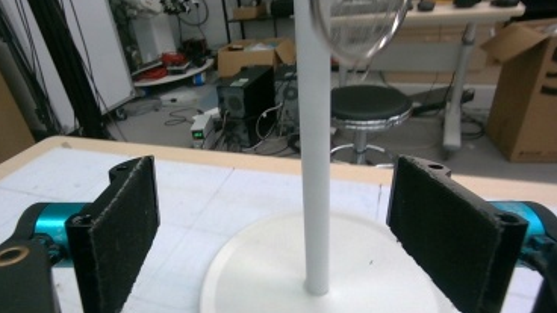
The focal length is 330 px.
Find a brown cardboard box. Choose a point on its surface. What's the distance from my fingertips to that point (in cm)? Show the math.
Where the fingertips would meet: at (265, 181), depth ≈ 11.2 cm
Brown cardboard box: at (522, 132), depth ≈ 136.1 cm
Ahead = object depth − fingertip depth = 136.1 − 11.2 = 124.9 cm
Right of the fingertips ≈ 117.5 cm
Down from the fingertips ≈ -13.3 cm
Distance = √(ahead² + right² + down²) = √(124.9² + 117.5² + (-13.3)²) = 172.0 cm
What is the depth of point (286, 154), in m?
1.725
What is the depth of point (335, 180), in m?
0.426
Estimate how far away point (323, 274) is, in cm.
26.4
